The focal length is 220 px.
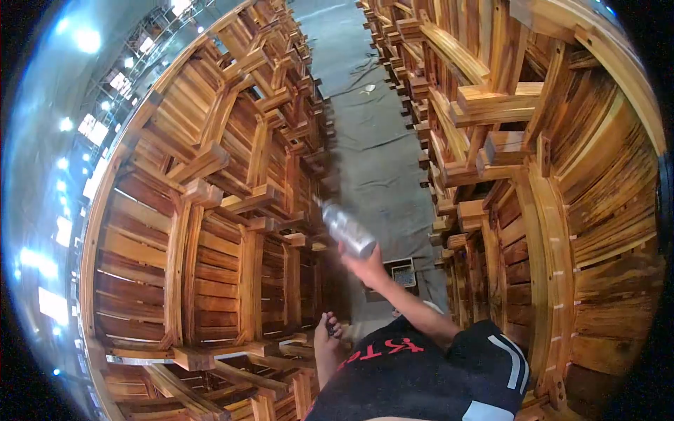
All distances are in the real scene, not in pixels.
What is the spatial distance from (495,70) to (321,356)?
0.74 meters

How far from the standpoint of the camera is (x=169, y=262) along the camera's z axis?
1.356 ft

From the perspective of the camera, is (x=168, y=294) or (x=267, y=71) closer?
(x=168, y=294)

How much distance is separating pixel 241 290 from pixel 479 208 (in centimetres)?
81.1

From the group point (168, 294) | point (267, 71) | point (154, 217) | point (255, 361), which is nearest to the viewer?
point (168, 294)

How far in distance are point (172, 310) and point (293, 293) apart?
0.69 meters

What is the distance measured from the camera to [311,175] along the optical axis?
4.646 feet

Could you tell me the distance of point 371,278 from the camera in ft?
1.26

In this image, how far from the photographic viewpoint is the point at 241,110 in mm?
896

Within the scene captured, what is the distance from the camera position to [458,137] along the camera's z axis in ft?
2.12

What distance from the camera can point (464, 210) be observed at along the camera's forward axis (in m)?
0.55

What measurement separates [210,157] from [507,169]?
2.525 feet

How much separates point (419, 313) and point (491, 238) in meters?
0.33

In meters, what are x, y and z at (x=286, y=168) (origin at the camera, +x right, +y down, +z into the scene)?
(-0.322, -0.209, 1.189)

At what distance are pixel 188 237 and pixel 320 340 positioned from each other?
0.46 meters

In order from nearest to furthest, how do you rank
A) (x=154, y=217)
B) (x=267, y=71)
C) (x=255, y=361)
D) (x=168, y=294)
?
1. (x=168, y=294)
2. (x=154, y=217)
3. (x=255, y=361)
4. (x=267, y=71)

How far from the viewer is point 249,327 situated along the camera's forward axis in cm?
62.1

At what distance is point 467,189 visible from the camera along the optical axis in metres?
0.72

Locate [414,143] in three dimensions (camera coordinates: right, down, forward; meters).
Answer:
(0.651, -0.562, 1.843)

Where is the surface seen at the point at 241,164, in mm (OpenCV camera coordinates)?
(-433, -172, 838)

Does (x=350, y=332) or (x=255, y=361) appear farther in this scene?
(x=350, y=332)

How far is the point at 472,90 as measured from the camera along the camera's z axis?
33.8cm
